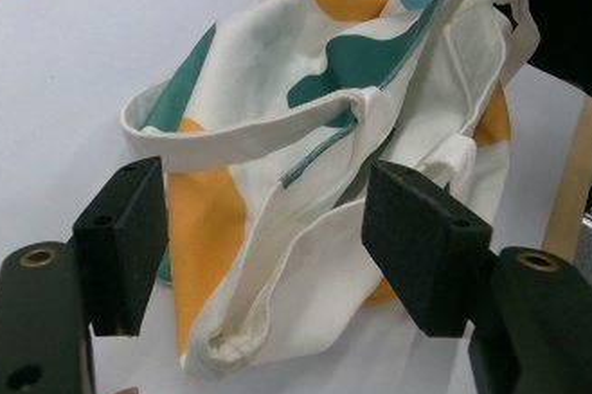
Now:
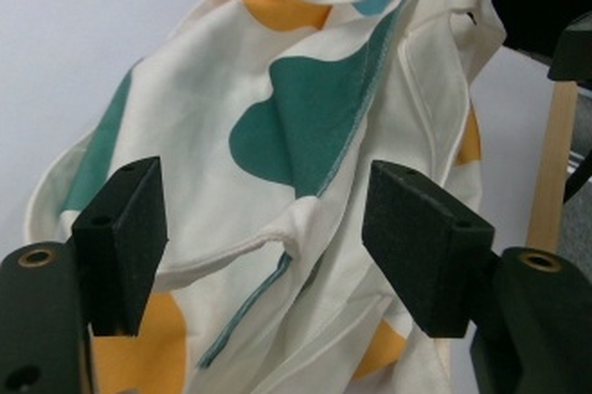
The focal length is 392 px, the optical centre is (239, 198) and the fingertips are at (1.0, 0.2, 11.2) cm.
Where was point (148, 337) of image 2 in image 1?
[216, 214]
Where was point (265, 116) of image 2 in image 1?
[318, 83]
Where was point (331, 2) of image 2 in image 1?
out of view
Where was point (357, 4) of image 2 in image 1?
[408, 0]
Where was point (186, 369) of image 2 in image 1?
[240, 250]
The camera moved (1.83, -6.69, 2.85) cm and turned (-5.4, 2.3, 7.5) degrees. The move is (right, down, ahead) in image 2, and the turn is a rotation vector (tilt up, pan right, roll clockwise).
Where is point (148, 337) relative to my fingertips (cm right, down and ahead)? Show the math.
In image 1: (216, 214)
Lens distortion: small
With the camera's turn undone = (216, 214) rotated by (5.4, -2.3, -7.5) degrees = (200, 181)
Parallax in y = 181 - 337 = -156 px
Pixels from centre = 181 - 198 = -17 px
Depth = (focal length * move down - pixels from centre * move ahead) / parallax = (392 * (-6.69) - (-17) * 2.85) / (-156) = (-2622.48 - (-48.45)) / (-156) = -2574.03 / (-156) = 16.5 cm
Right of the camera = (x - centre x) * depth / focal length = (148 - 239) * 16.5 / 392 = -3.8 cm
Down from the camera = (y - centre y) * depth / focal length = (337 - 198) * 16.5 / 392 = 5.9 cm
From the fingertips = (right, down, depth) - fingertips = (-3.8, 5.9, 16.5) - (1.0, 0.2, 11.2) = (-4.8, 5.7, 5.3) cm
Between the fingers? no
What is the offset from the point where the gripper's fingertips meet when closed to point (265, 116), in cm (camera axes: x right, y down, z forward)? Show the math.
In image 1: (318, 83)
Lens distortion: small
With the camera's turn undone = (318, 83) rotated by (5.4, -2.3, -7.5) degrees = (286, 34)
Parallax in y = 34 - 116 = -82 px
Pixels from centre = 34 - 198 = -164 px
Depth = (focal length * move down - pixels from centre * move ahead) / parallax = (392 * (-6.69) - (-164) * 2.85) / (-82) = (-2622.48 - (-467.4)) / (-82) = -2155.08 / (-82) = 26.3 cm
Right of the camera = (x - centre x) * depth / focal length = (265 - 239) * 26.3 / 392 = 1.7 cm
Down from the camera = (y - centre y) * depth / focal length = (116 - 198) * 26.3 / 392 = -5.5 cm
From the fingertips = (right, down, depth) - fingertips = (1.7, -5.5, 26.3) - (1.0, 0.2, 11.2) = (0.7, -5.7, 15.1) cm
Between the fingers? no
